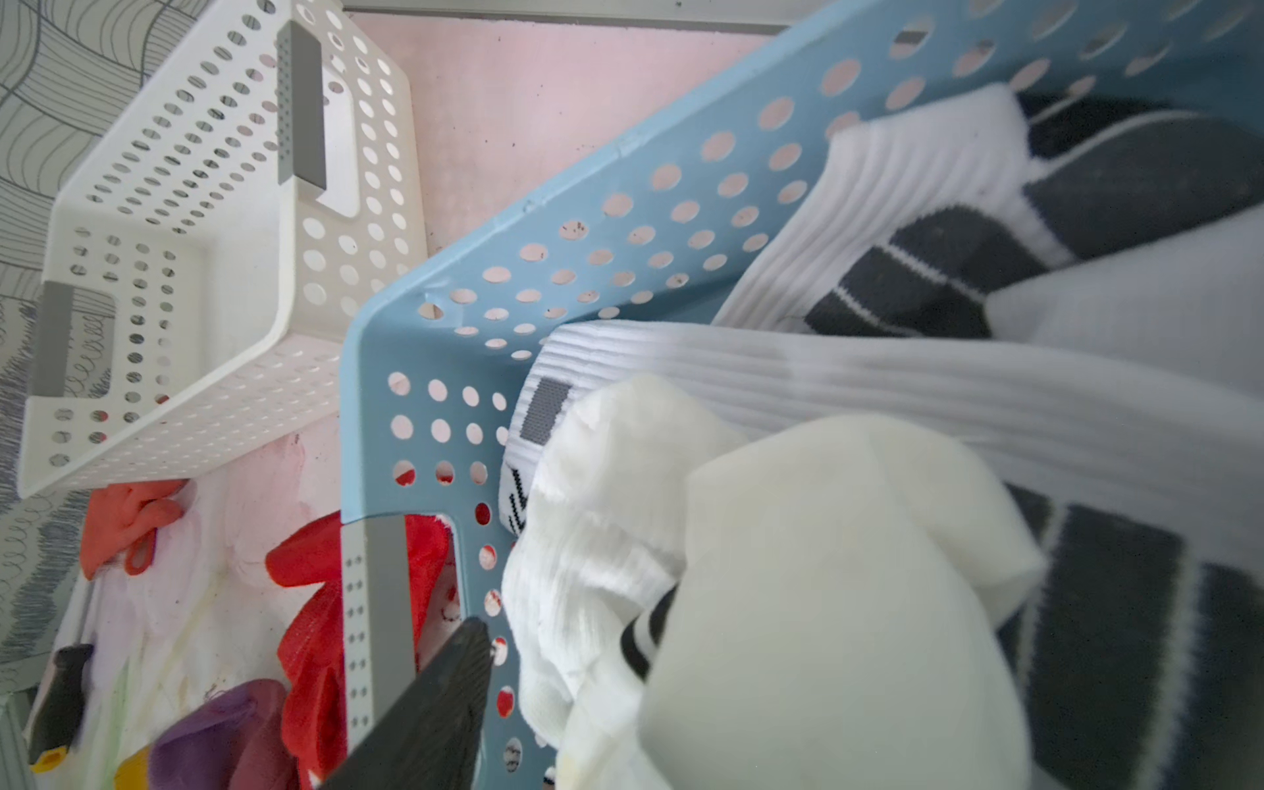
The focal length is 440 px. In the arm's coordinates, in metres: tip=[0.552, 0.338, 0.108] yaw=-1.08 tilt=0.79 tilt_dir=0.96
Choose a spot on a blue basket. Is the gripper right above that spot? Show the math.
Blue basket: at (458, 324)
Where the gripper would land: (639, 631)
Gap right in the image ≈ -0.075 m
Gap up in the image ≈ 0.083 m
Image right, in the arm's axes = (cos(yaw), sin(yaw)) = (cos(-1.08), sin(-1.08)) = (0.471, -0.882)
Image up, in the arm's axes = (-sin(yaw), cos(yaw)) = (0.882, 0.471)
Move = gap right · image right + gap up · image up = -0.075 · (0.471, -0.882) + 0.083 · (0.882, 0.471) = (0.038, 0.105) m
Target = tip + move = (0.552, 0.338) + (0.038, 0.105) = (0.590, 0.443) m
Length of the move = √(0.038² + 0.105²) = 0.112 m
Lined up (within 0.02 m)? 0.112 ≥ 0.02, so no
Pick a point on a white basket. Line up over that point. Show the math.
White basket: at (239, 264)
Where the gripper would land: (639, 631)
Gap right in the image ≈ -0.377 m
Gap up in the image ≈ 0.194 m
Image right, in the arm's axes = (cos(yaw), sin(yaw)) = (cos(-1.08), sin(-1.08)) = (0.471, -0.882)
Image up, in the arm's axes = (-sin(yaw), cos(yaw)) = (0.882, 0.471)
Move = gap right · image right + gap up · image up = -0.377 · (0.471, -0.882) + 0.194 · (0.882, 0.471) = (-0.006, 0.424) m
Target = tip + move = (0.552, 0.338) + (-0.006, 0.424) = (0.546, 0.762) m
Length of the move = √((-0.006)² + 0.424²) = 0.424 m
Lined up already (within 0.02 m)? 0.424 ≥ 0.02, so no
